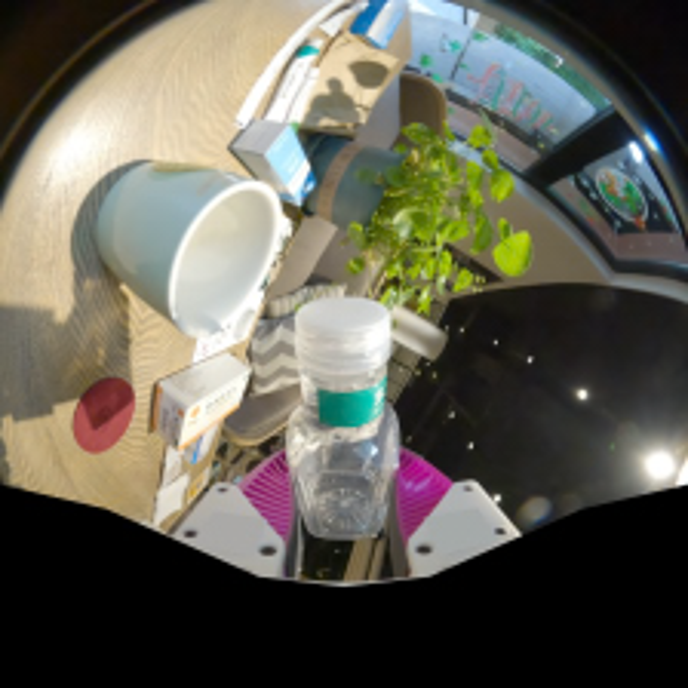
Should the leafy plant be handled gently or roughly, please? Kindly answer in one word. Gently.
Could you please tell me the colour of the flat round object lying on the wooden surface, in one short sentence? The flat round object is dark red.
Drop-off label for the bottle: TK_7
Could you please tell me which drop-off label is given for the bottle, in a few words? The label is TK_7.
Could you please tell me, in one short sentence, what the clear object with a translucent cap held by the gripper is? It is a clear plastic bottle.
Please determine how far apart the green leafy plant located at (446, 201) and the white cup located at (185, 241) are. Approx. 0.30 m
